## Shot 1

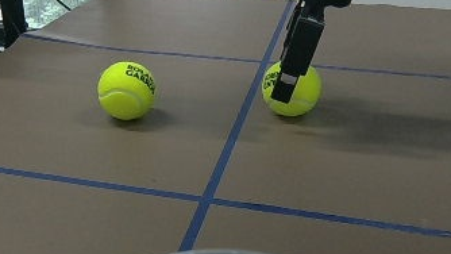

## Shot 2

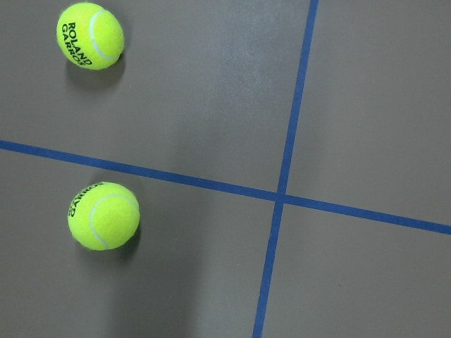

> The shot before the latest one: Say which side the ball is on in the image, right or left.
left
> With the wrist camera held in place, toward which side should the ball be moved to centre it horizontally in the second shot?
right
